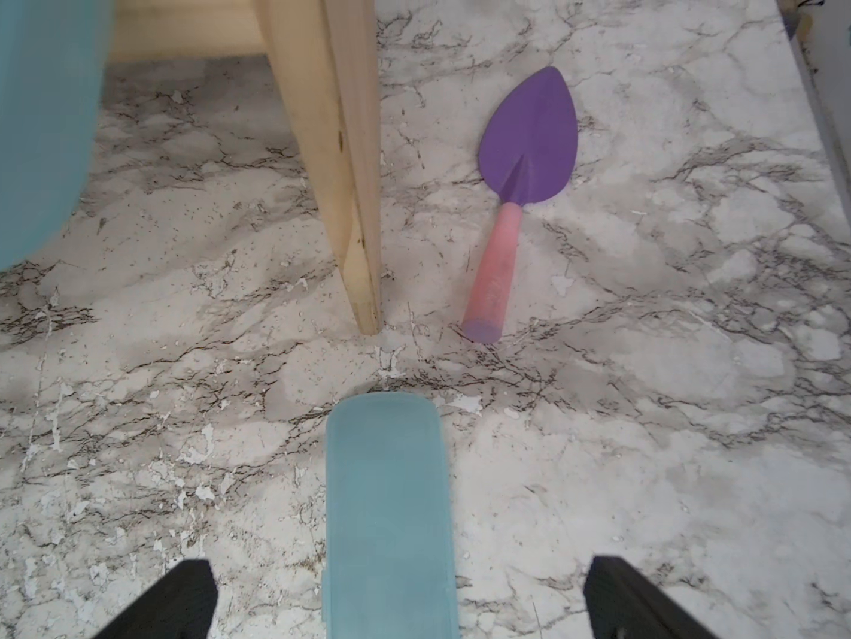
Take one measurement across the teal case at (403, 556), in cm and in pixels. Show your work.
Actual size ≈ 7.6 cm
Opposite edges: (326, 560), (453, 554)
Apparent size = √((453 − 326)² + (560 − 554)²) = 127 px
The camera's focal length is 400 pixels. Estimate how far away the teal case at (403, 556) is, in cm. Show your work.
Depth = focal length × actual size ÷ apparent size = 400 × 7.6 ÷ 127 = 23.9 cm
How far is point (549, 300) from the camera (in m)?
0.288
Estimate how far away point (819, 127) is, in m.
0.372
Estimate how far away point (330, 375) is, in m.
0.279
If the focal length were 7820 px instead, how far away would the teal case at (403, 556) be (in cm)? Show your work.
Depth = focal length × actual size ÷ apparent size = 7820 × 7.6 ÷ 127 = 468.0 cm
